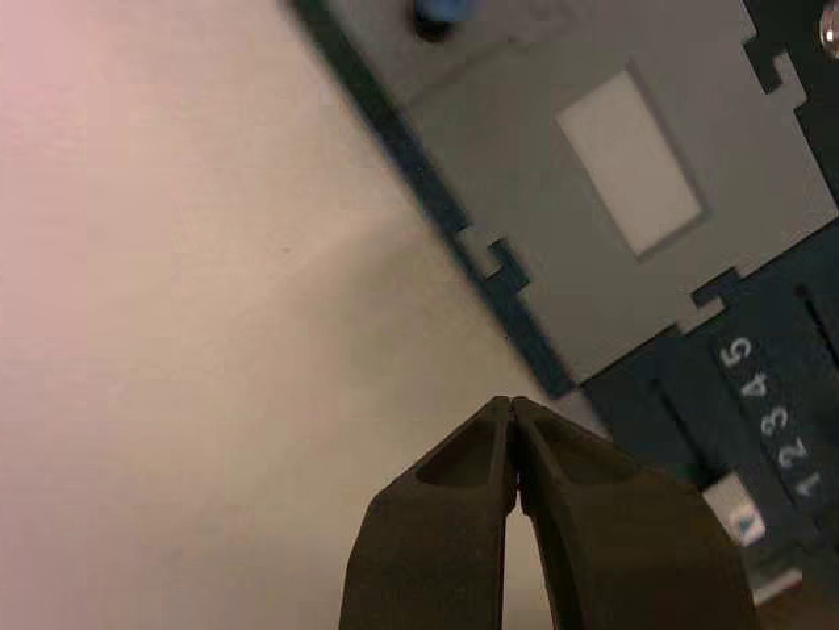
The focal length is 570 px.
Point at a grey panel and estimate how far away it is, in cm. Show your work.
Pixel: (550, 224)
Edges: (484, 243), (799, 88)
Span in the image = sqrt((799 - 484)**2 + (243 - 88)**2) = 351 px
Physical span ~ 10.8 cm
Depth = focal length * physical span / span in the image = 570 * 10.8 / 351 = 17.5 cm
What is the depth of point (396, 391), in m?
0.273
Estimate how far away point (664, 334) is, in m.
0.189
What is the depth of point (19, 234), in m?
0.245
